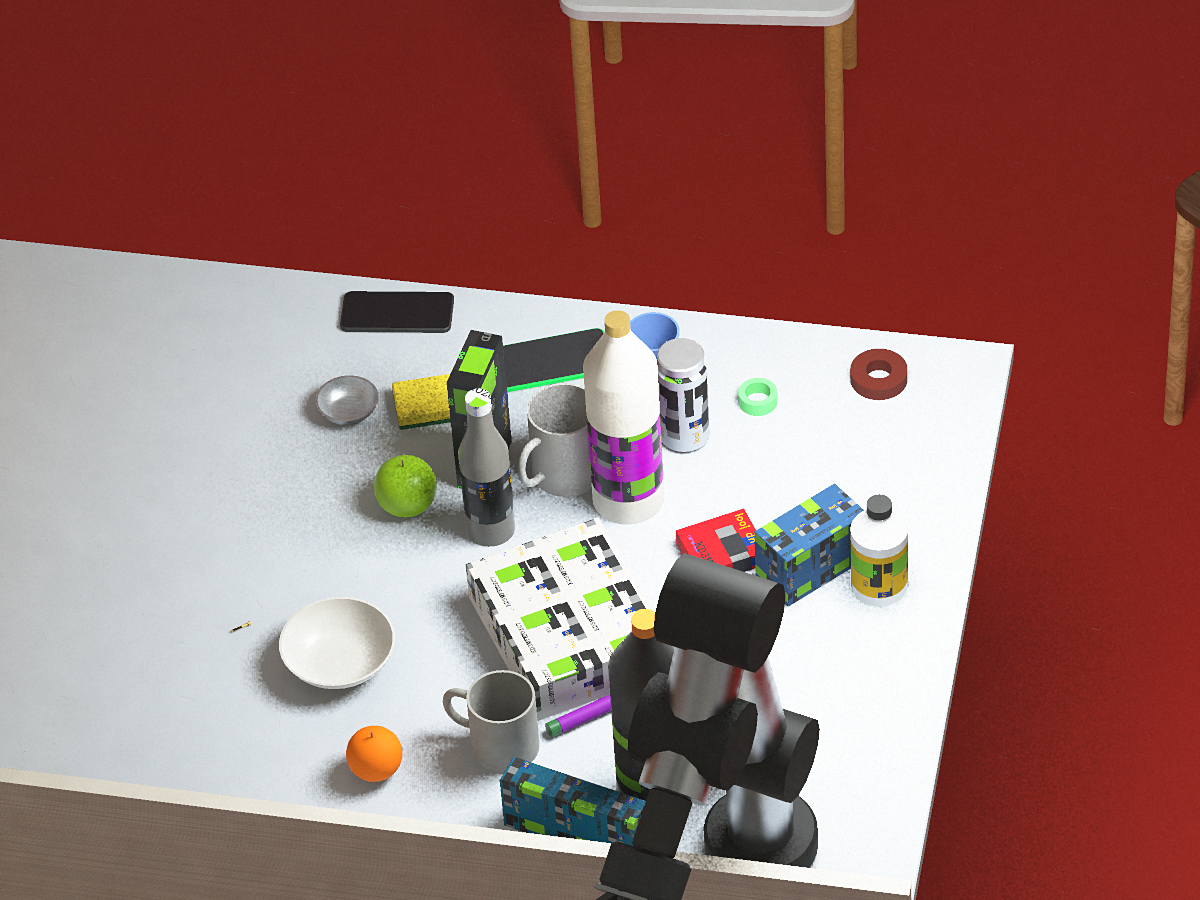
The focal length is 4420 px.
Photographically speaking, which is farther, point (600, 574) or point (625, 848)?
point (600, 574)

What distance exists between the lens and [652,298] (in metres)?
6.786

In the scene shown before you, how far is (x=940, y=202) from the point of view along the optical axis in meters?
6.899

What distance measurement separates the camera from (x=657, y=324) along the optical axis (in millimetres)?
5507

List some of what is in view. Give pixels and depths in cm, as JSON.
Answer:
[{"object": "marker", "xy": [578, 716], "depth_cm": 515.2}, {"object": "box", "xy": [807, 543], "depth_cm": 523.1}]

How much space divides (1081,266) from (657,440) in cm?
165.2

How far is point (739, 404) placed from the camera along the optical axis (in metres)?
5.499

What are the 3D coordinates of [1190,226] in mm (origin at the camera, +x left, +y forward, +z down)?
(-835, 6253, -316)

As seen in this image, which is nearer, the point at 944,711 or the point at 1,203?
the point at 944,711

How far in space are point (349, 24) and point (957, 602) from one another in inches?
91.60

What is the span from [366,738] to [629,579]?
0.380 meters

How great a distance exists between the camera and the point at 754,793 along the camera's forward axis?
16.082 ft

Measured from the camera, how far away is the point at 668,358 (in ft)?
17.581

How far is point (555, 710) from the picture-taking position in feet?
16.968

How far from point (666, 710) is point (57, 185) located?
2.641 metres

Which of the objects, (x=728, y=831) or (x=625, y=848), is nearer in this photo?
(x=625, y=848)

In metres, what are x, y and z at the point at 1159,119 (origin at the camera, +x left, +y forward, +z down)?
(-0.886, 7.004, -0.524)

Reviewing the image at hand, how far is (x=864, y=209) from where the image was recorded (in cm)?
689.7
